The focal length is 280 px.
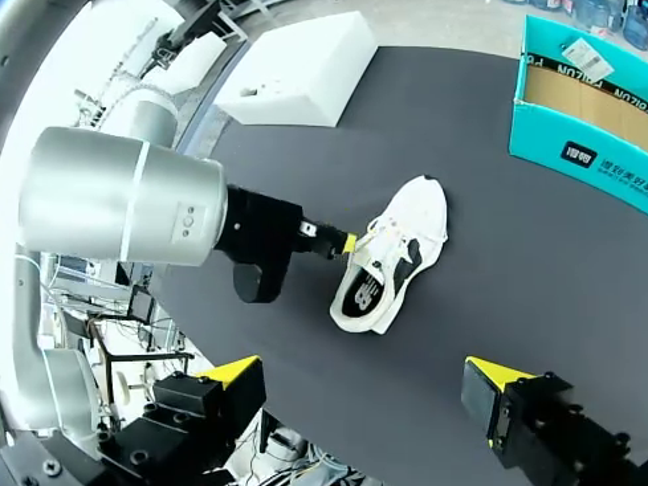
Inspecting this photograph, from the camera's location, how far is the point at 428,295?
1.441ft

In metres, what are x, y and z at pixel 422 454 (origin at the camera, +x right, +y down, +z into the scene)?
(0.162, 0.380, 0.369)

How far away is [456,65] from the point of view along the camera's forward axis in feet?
1.679

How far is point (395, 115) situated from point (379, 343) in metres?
0.474

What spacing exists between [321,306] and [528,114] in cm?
49.8

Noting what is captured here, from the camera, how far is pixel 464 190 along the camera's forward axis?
17.63 inches

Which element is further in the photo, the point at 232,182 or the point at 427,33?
the point at 427,33

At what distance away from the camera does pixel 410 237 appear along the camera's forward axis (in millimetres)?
413

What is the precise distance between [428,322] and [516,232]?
218mm

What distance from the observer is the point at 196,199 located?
0.629 ft

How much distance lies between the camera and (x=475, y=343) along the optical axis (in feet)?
1.249

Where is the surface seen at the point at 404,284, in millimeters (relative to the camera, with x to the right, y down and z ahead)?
(134, 68, 446)

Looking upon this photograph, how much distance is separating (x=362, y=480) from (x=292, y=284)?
0.980 m

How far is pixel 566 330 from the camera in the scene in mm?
305

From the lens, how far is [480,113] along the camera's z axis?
461mm

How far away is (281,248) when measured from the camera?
266 mm

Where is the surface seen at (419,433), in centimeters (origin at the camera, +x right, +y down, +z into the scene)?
(15.7, 33.6, 38.4)

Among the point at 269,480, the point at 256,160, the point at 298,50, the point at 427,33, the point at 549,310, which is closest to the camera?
the point at 549,310

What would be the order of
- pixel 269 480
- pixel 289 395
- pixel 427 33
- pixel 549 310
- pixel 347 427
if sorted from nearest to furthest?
pixel 549 310 < pixel 347 427 < pixel 289 395 < pixel 269 480 < pixel 427 33

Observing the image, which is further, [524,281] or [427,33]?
[427,33]

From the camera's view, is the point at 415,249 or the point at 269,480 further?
the point at 269,480

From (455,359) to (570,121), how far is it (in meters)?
0.419

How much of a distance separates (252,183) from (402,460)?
2.404 ft
